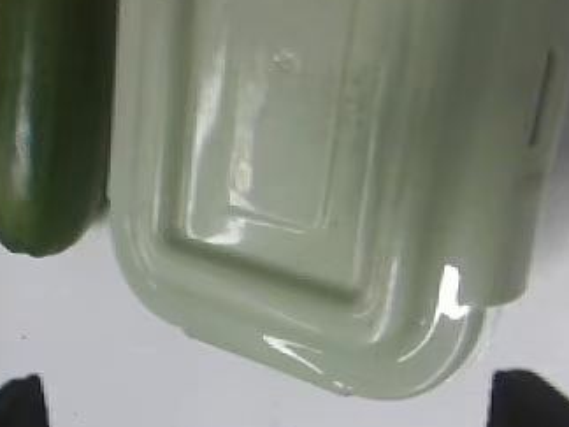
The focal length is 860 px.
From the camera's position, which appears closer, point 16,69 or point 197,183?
point 197,183

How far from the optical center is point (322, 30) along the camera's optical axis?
0.584 feet

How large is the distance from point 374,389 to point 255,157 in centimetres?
5.8

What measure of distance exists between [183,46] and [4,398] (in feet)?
0.36

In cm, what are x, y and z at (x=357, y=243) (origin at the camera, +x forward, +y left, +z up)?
(18.0, -1.5, -0.6)

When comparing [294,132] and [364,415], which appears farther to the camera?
[364,415]

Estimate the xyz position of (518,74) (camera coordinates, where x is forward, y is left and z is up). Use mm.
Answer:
(164, -44, 26)

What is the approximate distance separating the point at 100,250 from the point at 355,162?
15.1cm

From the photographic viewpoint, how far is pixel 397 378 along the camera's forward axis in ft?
0.60

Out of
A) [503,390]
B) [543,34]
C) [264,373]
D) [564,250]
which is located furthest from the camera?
[264,373]

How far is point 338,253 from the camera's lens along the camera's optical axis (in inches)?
7.22

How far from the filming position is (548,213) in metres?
0.22

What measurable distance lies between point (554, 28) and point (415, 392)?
79mm

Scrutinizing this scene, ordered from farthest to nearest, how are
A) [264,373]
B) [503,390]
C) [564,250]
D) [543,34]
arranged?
[264,373] > [564,250] > [543,34] > [503,390]

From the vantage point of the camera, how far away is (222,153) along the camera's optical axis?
0.20 metres

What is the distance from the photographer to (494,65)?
0.16m

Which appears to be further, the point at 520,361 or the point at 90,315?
the point at 90,315

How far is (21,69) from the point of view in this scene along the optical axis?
253 mm

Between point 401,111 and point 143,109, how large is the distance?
6.6cm

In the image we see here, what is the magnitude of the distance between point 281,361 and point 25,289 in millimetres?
163

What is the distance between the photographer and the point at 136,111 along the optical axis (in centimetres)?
20.7

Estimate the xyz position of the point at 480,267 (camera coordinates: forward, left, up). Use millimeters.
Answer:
(171, -39, -11)

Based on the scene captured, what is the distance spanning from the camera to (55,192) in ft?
0.87
